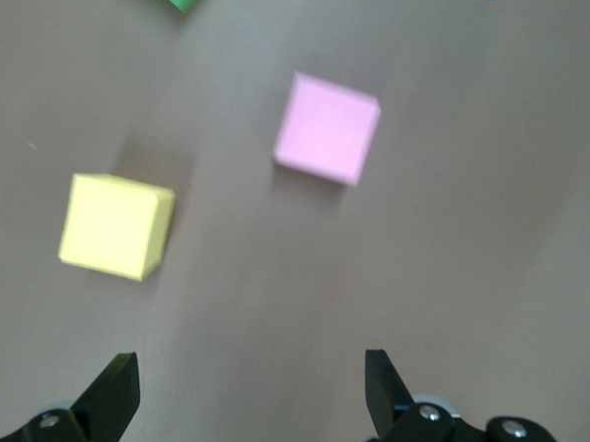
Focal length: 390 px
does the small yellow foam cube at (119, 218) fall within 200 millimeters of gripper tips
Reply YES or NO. YES
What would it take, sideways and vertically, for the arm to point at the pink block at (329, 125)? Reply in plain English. That's 49 millimeters right and 111 millimeters up.
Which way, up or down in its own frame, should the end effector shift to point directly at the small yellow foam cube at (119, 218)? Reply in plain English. Move the gripper up.
